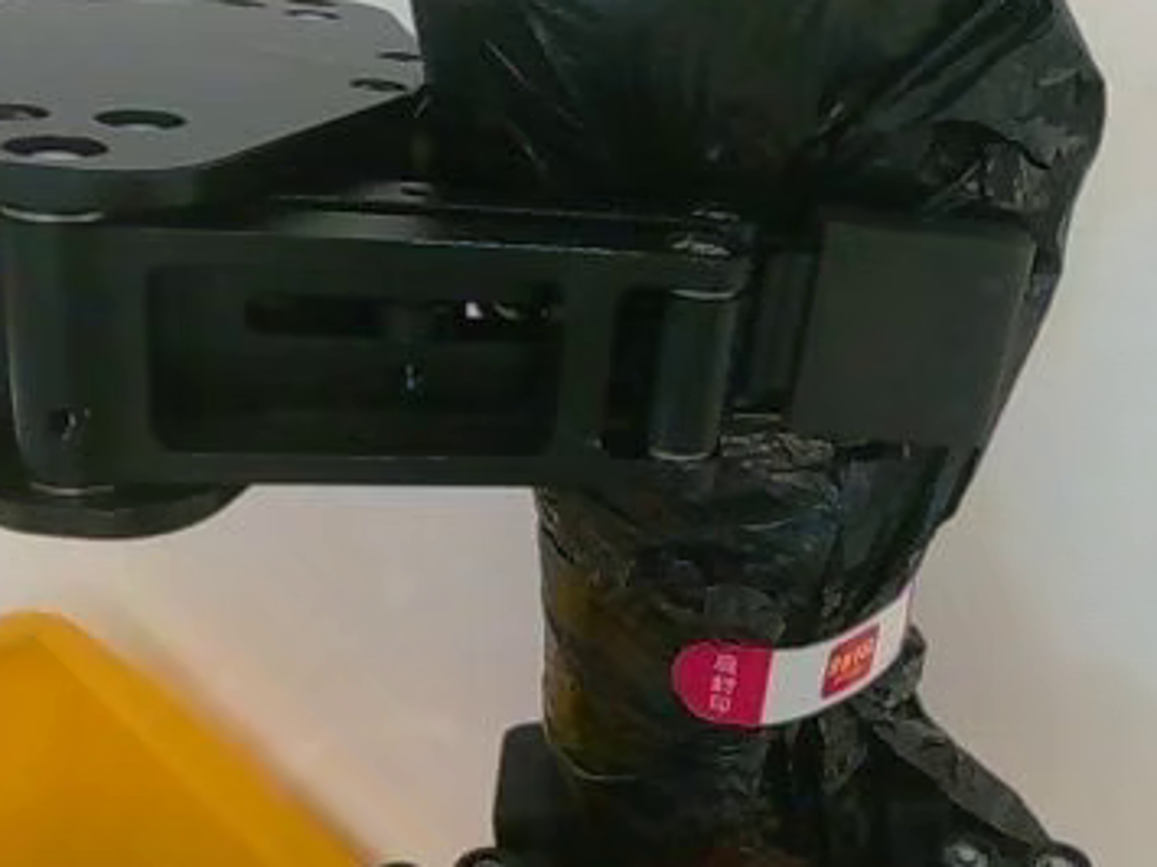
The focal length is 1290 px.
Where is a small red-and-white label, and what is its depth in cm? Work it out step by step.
Location: (738, 686)
Edges: (683, 698), (901, 641)
Size in pixels = sqrt((901 - 683)^2 + (698 - 641)^2) = 225 px
Physical size ≈ 2.6 cm
Depth = focal length * physical size / size in pixels = 1290 * 2.6 / 225 = 14.9 cm
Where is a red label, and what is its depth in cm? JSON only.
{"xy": [852, 660], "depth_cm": 14.3}
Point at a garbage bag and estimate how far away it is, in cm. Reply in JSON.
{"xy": [767, 40], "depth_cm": 10.7}
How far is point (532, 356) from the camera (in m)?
0.11
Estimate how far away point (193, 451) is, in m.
0.10
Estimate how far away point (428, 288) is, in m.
0.10
